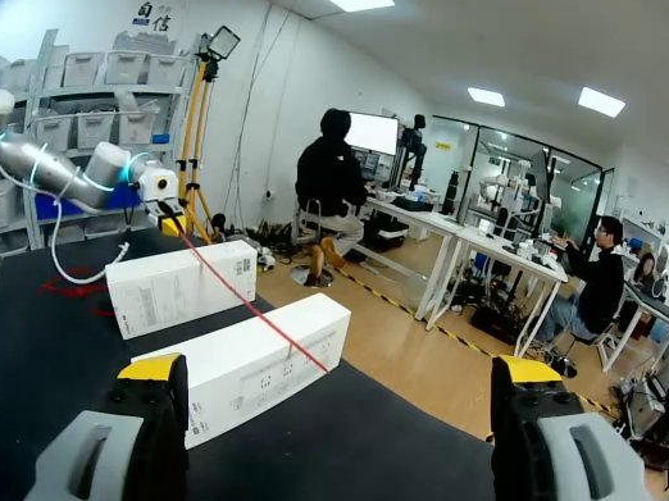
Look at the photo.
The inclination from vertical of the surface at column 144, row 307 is 0 deg.
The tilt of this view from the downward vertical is 67 deg.
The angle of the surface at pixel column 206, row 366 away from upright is 89 deg.
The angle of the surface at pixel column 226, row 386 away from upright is 2 deg.
